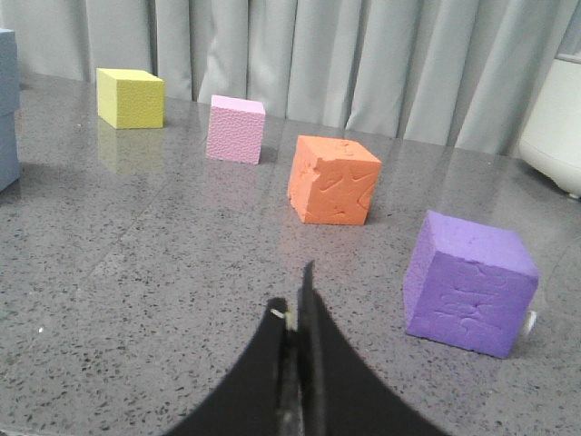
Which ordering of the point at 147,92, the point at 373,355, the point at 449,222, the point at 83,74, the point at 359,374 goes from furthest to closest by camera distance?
the point at 83,74 → the point at 147,92 → the point at 449,222 → the point at 373,355 → the point at 359,374

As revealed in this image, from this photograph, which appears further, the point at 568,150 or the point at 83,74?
the point at 83,74

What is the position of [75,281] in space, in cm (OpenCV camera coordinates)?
(-12.5, 4.4, 26.7)

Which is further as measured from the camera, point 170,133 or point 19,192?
point 170,133

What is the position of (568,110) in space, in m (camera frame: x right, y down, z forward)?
(0.358, -0.124, 0.574)

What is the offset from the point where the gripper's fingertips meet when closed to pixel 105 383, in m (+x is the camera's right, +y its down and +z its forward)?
(-0.085, 0.048, 0.087)

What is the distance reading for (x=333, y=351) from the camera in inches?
3.36

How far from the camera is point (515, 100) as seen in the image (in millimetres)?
727

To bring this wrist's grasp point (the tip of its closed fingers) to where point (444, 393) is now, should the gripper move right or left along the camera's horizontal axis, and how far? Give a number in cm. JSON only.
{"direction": "right", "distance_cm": 7.8}

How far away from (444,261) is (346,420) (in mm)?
202

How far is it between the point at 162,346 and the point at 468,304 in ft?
0.559

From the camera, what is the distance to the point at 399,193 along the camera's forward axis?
505 mm

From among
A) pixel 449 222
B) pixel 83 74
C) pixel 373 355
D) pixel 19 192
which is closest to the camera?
pixel 373 355

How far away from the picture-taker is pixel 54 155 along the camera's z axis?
1.430ft

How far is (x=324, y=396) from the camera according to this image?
2.80 inches

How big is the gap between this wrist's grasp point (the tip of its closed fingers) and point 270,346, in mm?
30

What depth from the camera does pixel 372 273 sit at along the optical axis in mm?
332

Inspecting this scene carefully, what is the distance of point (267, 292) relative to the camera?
28.7 cm

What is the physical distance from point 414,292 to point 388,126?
1.716 ft

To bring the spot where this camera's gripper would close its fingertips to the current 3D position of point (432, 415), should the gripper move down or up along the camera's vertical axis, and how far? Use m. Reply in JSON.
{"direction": "down", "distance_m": 0.069}

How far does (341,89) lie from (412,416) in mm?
712

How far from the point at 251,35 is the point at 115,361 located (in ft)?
2.012

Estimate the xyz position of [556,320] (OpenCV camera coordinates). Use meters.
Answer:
(0.188, 0.079, 0.315)

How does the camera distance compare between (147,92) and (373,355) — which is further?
(147,92)

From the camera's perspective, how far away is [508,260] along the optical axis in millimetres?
254

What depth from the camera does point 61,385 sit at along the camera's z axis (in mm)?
199

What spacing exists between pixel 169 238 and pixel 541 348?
259mm
